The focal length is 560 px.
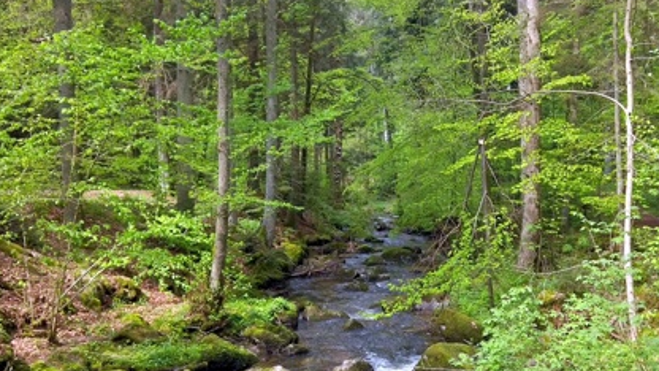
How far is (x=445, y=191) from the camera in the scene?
17.2 metres

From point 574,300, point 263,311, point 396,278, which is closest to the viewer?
point 574,300

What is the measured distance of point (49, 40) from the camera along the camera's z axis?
10106 mm

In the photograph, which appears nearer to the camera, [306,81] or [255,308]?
[255,308]

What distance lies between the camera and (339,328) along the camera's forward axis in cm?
1322

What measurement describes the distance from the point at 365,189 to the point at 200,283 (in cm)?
1443

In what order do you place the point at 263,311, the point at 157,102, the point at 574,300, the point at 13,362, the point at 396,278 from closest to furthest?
the point at 574,300, the point at 13,362, the point at 157,102, the point at 263,311, the point at 396,278

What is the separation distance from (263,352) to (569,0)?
996 centimetres

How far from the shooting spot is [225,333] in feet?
39.2

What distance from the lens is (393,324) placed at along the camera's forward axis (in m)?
13.5

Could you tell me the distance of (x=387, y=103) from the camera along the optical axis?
1894 centimetres

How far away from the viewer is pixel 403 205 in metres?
21.4

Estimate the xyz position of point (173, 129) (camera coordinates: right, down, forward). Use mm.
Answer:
(-2816, -1025, 10516)

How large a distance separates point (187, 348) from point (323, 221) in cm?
1559

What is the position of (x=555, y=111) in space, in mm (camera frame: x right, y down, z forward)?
(6547, -2132, 15816)

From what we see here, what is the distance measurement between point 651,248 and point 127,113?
320 inches

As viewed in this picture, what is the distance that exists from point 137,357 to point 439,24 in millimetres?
14581

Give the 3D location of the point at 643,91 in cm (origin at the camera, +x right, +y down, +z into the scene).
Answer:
(620, -186, 1062)

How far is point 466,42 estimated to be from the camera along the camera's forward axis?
15095 mm

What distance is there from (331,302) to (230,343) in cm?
469

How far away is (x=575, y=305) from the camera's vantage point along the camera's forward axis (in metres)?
5.65

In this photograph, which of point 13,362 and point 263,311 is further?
point 263,311

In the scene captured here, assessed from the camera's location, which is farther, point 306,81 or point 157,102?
point 306,81
